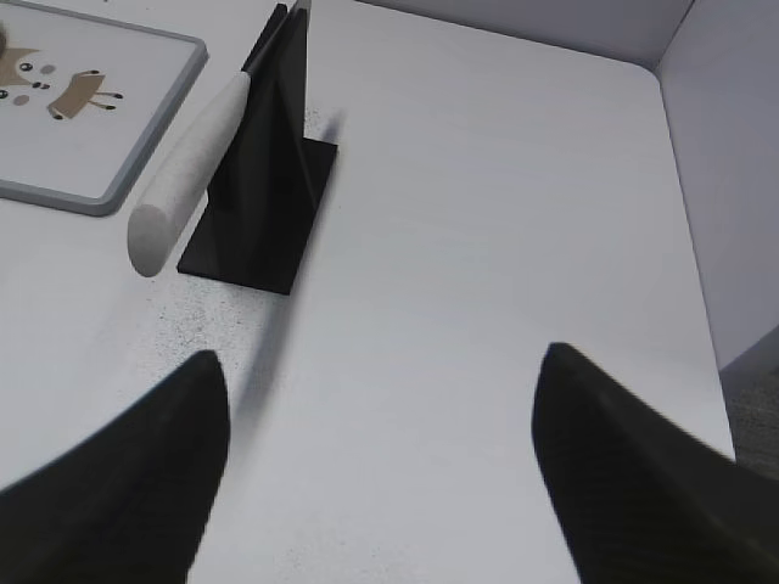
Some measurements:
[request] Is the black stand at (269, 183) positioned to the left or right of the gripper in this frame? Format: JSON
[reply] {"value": "left"}
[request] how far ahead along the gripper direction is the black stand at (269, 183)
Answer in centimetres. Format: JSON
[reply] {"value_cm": 29.7}
